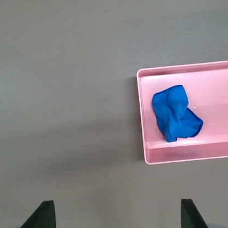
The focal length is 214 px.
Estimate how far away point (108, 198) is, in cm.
67.4
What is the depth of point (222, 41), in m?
0.58
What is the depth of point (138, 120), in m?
0.62
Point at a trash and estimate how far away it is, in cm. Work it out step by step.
Pixel: (175, 113)
Opposite edges: (166, 89), (186, 137)
Size in the image = √((186 − 166)² + (137 − 89)²) = 52 px
True size ≈ 14.5 cm
Distance = focal length × true size ÷ size in the image = 214 × 14.5 ÷ 52 = 59.7 cm
